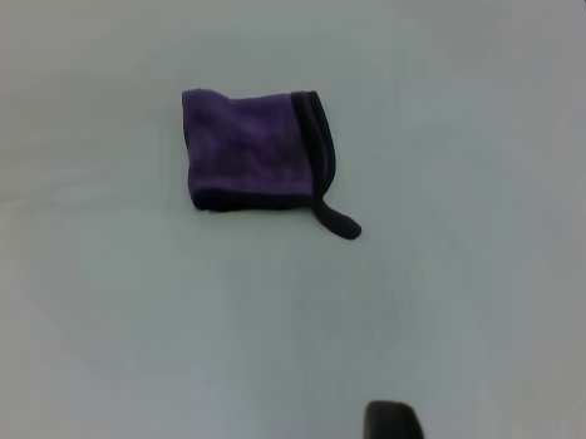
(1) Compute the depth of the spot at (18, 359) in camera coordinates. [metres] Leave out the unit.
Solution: 0.503
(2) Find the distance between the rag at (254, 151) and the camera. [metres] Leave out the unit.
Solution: 0.600
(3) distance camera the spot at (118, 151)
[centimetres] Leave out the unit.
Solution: 61.1
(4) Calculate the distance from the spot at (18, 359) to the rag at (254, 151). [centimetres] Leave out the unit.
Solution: 23.3
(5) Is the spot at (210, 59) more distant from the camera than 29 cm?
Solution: Yep.
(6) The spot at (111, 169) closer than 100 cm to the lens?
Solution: Yep.
